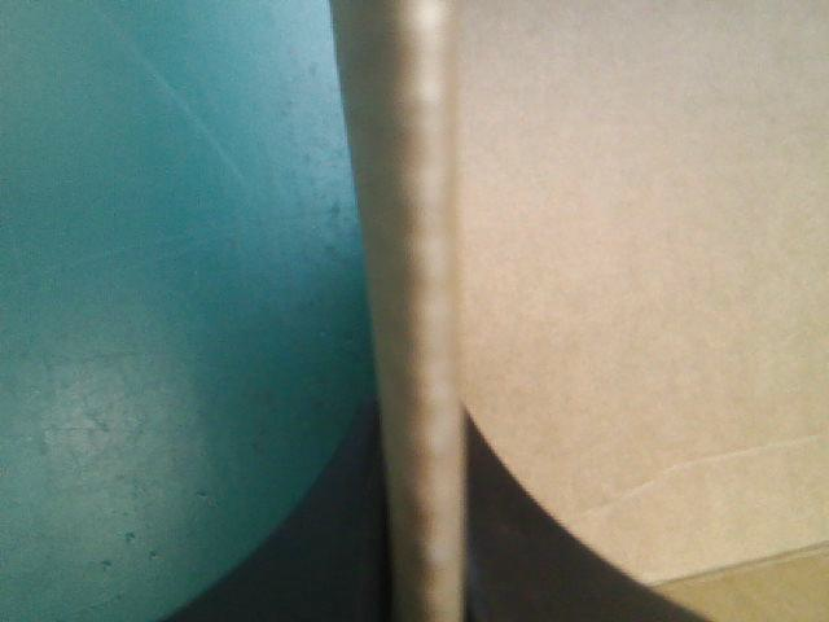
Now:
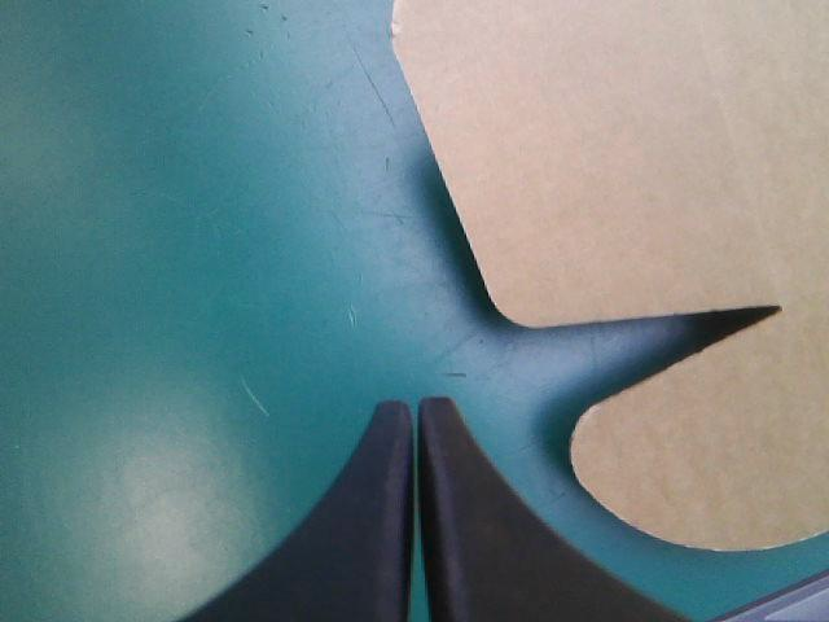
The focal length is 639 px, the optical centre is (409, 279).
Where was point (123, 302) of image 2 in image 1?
out of view
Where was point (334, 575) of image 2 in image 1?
on the gripper
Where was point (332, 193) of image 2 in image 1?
out of view
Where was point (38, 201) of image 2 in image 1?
out of view
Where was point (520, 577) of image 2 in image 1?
on the gripper
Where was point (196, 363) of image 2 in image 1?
out of view
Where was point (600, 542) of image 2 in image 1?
out of view
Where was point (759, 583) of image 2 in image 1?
out of view
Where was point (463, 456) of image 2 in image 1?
on the gripper
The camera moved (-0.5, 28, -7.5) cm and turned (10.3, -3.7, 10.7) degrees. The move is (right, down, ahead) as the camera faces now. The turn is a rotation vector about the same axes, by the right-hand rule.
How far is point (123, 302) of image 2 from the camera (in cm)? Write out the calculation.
Match in image 1: out of view, so can't triangulate
Estimated depth ≈ 27.4 cm
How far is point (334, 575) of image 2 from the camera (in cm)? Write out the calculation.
Match in image 1: it moves with the camera, so can't triangulate
Estimated depth ≈ 6.6 cm
